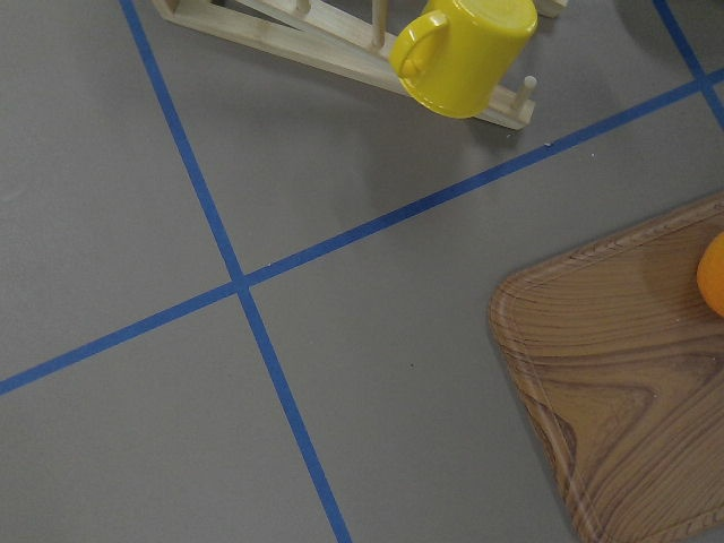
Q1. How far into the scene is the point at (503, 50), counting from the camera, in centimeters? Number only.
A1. 31.9

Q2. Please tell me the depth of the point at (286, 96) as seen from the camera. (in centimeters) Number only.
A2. 42.6

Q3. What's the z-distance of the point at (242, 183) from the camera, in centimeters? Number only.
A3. 41.8

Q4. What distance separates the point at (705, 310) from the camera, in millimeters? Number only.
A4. 384

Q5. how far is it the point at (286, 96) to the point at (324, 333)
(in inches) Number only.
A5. 7.6

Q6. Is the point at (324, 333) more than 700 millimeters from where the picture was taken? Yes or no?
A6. no

